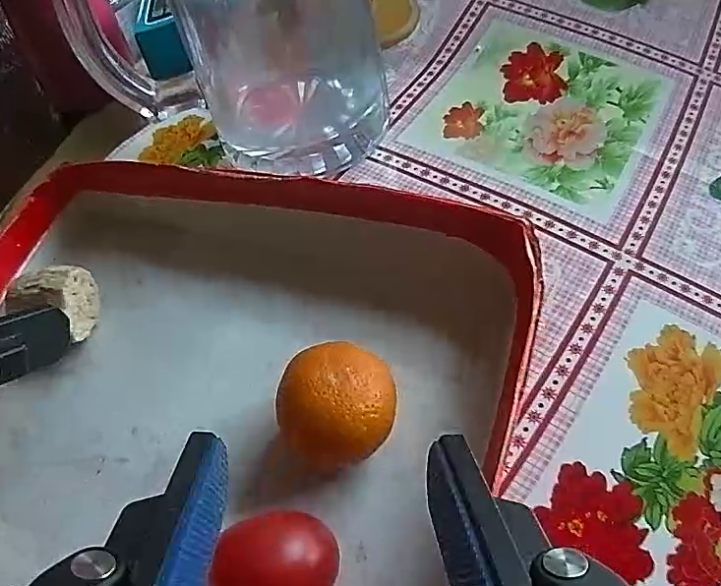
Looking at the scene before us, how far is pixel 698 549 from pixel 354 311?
0.446 feet

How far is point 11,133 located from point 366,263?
35.2 cm

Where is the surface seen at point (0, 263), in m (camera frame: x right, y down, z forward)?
(-0.150, -0.012, 0.223)

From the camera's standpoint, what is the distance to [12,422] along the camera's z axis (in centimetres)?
20.0

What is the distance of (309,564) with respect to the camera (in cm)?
13.8

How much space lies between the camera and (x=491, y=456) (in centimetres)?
15.7

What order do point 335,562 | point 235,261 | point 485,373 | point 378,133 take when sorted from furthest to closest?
1. point 378,133
2. point 235,261
3. point 485,373
4. point 335,562

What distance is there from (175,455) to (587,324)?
0.14 meters

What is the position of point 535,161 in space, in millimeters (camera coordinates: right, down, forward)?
(74, -55, 243)

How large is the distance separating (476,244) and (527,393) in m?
0.05

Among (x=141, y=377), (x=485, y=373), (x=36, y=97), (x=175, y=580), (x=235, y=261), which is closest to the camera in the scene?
(x=175, y=580)

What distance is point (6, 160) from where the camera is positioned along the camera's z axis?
37.9 centimetres

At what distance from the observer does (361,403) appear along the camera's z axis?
159mm

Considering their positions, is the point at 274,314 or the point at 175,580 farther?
the point at 274,314

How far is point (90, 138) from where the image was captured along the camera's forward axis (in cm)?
32.1

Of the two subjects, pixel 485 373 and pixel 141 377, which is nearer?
pixel 485 373

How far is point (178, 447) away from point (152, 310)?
0.196 feet

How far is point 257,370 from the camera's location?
0.20m

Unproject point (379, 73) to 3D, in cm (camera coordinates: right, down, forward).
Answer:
(0.9, -9.4, 24.8)

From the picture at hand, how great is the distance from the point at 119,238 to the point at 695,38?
11.53 inches

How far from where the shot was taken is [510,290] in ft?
0.62

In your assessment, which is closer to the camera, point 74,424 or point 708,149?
point 74,424

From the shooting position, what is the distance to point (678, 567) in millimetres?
143
